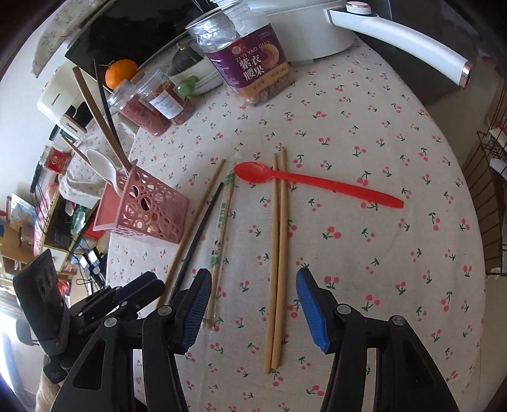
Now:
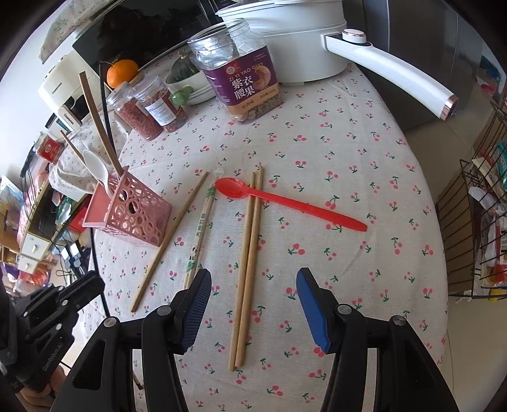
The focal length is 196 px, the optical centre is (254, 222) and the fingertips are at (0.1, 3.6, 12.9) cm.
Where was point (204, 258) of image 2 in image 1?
[229, 251]
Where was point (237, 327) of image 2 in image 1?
[272, 325]
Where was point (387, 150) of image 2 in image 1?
[411, 121]
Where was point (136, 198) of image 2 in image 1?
[149, 193]
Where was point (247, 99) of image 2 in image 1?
[257, 79]
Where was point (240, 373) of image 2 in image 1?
[277, 374]
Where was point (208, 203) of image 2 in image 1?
[228, 191]
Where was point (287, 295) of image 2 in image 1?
[326, 285]
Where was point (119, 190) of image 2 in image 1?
[129, 186]
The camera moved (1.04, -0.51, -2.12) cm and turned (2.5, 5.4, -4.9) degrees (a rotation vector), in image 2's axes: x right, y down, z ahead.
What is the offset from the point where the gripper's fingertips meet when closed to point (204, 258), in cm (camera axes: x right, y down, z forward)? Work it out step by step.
Match in image 1: (229, 251)
Lens distortion: small
Corrected for the turn = (229, 251) rotated by (-2.5, -5.4, 4.9) degrees = (207, 257)
Disparity in x = 207 - 204 = 3 px, too small to triangulate
Depth by eye ~ 22.5 cm
Right of the camera ~ -6.0 cm
Down from the camera ~ 4.2 cm
Offset = (right, down, depth) - fingertips = (-6.0, 4.2, 22.5) - (0.1, 3.6, 12.9) = (-6.1, 0.6, 9.6) cm
Between the fingers? no
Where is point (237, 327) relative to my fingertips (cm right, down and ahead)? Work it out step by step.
Match in image 1: (272, 325)
Lens distortion: too large to triangulate
Depth by eye ~ 18.3 cm
Right of the camera ~ -1.8 cm
Down from the camera ~ 10.9 cm
Offset = (right, down, depth) - fingertips = (-1.8, 10.9, 18.3) - (0.1, 3.6, 12.9) = (-1.9, 7.3, 5.4) cm
Between the fingers? no
